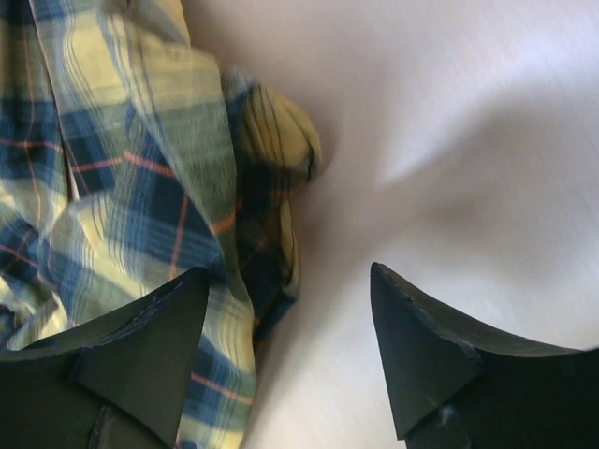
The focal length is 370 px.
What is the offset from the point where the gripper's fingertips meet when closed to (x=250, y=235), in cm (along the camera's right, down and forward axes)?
(-2.0, -1.5, 3.3)

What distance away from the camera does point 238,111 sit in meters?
0.149

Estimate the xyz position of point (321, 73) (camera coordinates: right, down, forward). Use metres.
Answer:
(0.010, -0.075, 0.179)

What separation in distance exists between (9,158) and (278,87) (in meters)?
0.271

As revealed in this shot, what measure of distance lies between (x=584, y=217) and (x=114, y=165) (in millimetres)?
268

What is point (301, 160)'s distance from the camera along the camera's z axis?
0.556 feet

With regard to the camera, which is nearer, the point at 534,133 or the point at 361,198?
the point at 534,133

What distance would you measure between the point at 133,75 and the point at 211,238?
66mm

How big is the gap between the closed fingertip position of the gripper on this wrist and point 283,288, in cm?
6.0

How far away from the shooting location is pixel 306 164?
17.4cm

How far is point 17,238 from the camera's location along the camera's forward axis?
36.7 cm

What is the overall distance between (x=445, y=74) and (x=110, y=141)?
0.708 ft

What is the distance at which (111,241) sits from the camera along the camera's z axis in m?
0.166

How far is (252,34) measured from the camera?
0.193 metres

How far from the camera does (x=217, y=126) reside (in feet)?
0.442

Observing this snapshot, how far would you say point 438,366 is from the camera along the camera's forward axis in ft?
0.249

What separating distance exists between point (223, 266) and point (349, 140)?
8.5cm

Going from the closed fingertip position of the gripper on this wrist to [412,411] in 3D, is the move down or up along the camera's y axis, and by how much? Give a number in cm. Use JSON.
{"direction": "down", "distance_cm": 2.8}

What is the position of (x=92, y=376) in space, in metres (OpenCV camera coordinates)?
(-0.038, 0.027, 0.067)

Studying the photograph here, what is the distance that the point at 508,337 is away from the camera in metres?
0.077

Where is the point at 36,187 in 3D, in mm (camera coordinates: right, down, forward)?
(-250, -38, 346)

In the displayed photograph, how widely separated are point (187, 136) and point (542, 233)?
0.463 feet

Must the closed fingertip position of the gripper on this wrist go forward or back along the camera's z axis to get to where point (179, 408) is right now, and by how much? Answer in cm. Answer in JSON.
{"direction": "back", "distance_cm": 3.6}

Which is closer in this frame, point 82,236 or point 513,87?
point 513,87
